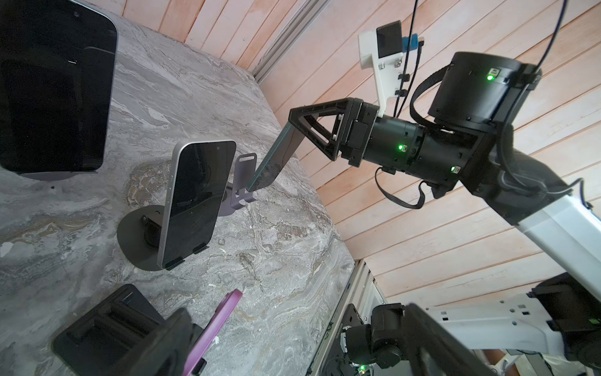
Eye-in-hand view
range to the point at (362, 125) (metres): 0.235
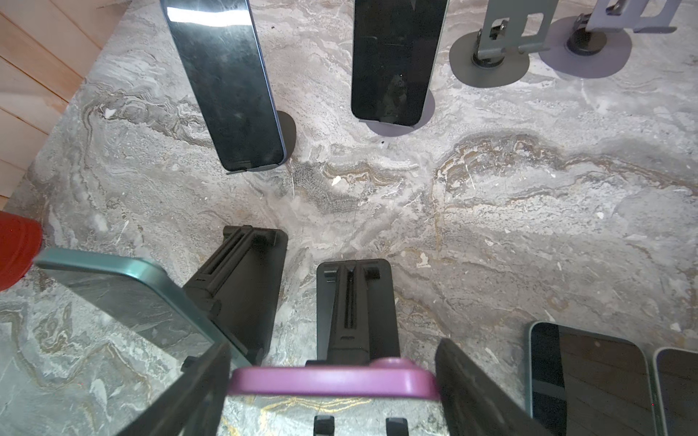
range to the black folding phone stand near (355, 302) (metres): 0.177
